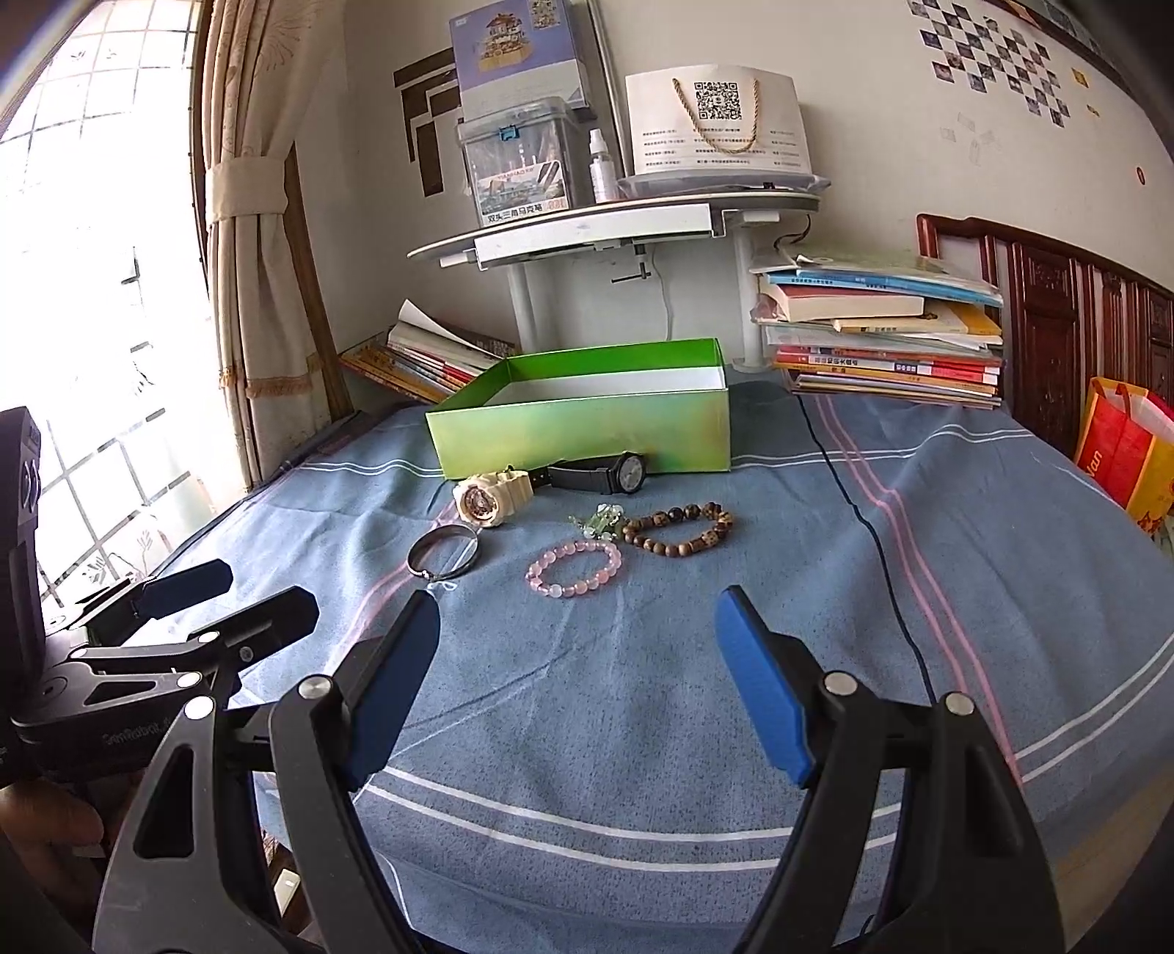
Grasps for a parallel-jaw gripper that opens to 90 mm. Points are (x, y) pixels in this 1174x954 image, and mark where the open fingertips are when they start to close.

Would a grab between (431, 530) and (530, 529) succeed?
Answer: No

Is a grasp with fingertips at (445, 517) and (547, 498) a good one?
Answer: Yes

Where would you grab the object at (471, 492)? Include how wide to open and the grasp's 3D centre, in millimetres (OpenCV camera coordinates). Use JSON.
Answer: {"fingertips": [[444, 519], [549, 498]], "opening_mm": 86, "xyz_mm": [-67, 25, 354]}

